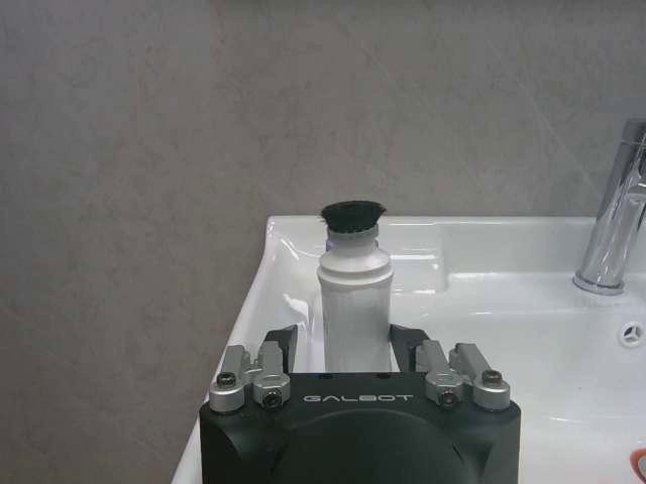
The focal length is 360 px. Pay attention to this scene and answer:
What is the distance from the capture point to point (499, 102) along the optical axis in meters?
0.399

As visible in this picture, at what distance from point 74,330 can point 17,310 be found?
0.078 meters

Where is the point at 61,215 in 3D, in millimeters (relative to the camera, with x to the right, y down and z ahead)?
(-316, -33, 435)

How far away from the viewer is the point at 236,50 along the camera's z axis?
380mm

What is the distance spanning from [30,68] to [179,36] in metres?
0.170

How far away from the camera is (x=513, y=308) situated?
1.258ft

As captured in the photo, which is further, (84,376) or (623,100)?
(84,376)

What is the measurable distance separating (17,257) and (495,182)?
2.021 ft

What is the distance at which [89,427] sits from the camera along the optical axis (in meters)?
0.541

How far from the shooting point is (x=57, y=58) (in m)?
0.382

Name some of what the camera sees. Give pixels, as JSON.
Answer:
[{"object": "dark cap", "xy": [352, 214]}]

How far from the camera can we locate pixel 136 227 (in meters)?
0.440

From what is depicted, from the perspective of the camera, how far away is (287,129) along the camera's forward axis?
40.5 cm

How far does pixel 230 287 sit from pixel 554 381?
0.397m

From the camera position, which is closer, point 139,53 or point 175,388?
point 139,53

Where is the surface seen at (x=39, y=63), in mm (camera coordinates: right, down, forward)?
(-301, -197, 383)

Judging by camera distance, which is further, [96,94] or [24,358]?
[24,358]

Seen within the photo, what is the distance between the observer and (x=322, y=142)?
410mm
